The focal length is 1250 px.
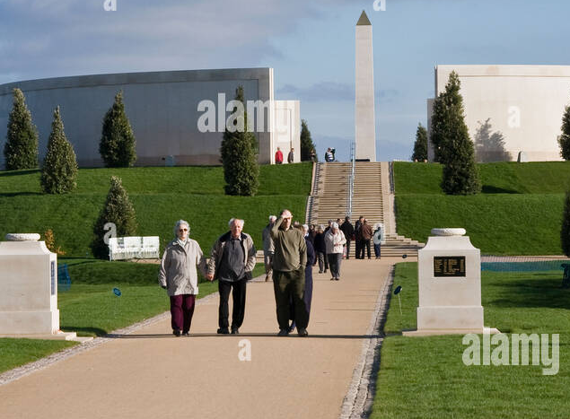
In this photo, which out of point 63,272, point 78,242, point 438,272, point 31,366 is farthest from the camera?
point 78,242

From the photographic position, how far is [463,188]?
215ft

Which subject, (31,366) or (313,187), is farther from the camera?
(313,187)

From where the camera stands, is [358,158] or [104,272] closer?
[104,272]

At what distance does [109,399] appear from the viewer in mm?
12780

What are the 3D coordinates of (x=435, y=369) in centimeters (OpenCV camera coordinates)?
(176, 186, 1477)

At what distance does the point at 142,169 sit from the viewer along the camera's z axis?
245 feet

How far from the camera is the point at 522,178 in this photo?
71.4 metres

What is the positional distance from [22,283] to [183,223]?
284 cm

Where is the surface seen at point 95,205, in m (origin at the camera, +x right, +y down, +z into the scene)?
(-9.48, -0.22, 62.56)

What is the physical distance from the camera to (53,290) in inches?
766

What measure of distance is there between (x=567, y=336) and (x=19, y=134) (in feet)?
205

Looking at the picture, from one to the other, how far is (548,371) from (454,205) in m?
47.4

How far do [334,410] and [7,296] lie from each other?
8.48m

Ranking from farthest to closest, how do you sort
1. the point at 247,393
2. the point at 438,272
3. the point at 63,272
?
1. the point at 63,272
2. the point at 438,272
3. the point at 247,393

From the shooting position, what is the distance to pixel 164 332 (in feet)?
66.6

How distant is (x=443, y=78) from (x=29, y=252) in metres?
61.6

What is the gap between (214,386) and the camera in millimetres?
13726

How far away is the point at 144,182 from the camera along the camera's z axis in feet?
233

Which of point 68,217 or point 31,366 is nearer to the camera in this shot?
point 31,366

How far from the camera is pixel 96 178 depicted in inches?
2788

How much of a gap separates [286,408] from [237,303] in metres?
7.22

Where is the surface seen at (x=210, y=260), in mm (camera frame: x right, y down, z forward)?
(-1200, 822, 20193)
